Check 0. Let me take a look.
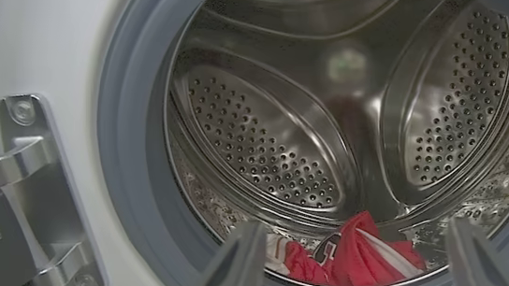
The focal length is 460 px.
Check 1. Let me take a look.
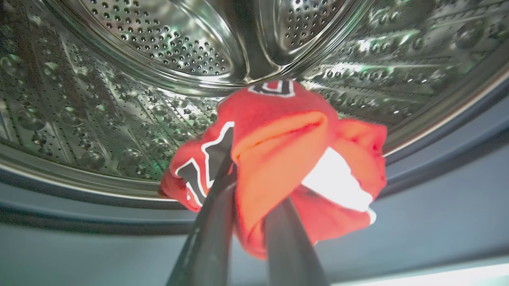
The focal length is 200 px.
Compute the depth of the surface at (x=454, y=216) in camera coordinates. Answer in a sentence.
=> The depth of the surface at (x=454, y=216) is 130 mm.
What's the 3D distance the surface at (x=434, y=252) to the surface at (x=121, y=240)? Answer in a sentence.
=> Measured in 3D, the distance from the surface at (x=434, y=252) to the surface at (x=121, y=240) is 231 mm.
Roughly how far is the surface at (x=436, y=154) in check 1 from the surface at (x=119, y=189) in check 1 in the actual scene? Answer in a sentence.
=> As the crow flies, the surface at (x=436, y=154) in check 1 to the surface at (x=119, y=189) in check 1 is 265 mm.
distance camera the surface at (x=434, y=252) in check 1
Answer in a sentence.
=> The z-distance from the camera to the surface at (x=434, y=252) in check 1 is 135 mm.
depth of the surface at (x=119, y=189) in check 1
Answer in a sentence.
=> Measured from the camera, the surface at (x=119, y=189) in check 1 is 167 mm away.
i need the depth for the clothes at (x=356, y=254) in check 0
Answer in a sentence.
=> The camera depth at the clothes at (x=356, y=254) in check 0 is 477 mm.
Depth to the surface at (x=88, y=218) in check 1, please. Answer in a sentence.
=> The surface at (x=88, y=218) in check 1 is at a depth of 137 mm.
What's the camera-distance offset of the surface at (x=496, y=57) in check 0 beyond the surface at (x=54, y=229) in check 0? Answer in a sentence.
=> The surface at (x=496, y=57) in check 0 is more remote from the camera than the surface at (x=54, y=229) in check 0 by 277 mm.
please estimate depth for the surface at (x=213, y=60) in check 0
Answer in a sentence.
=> The z-distance from the camera to the surface at (x=213, y=60) in check 0 is 688 mm.
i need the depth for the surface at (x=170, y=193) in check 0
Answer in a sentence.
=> The z-distance from the camera to the surface at (x=170, y=193) in check 0 is 371 mm.
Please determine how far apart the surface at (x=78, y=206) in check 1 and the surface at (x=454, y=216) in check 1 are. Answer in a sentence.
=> A string stretched from the surface at (x=78, y=206) in check 1 to the surface at (x=454, y=216) in check 1 would measure 264 mm.
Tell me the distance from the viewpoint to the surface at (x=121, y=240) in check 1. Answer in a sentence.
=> In camera coordinates, the surface at (x=121, y=240) in check 1 has a depth of 146 mm.
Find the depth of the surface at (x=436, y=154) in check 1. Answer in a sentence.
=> From the lens, the surface at (x=436, y=154) in check 1 is about 153 mm away.
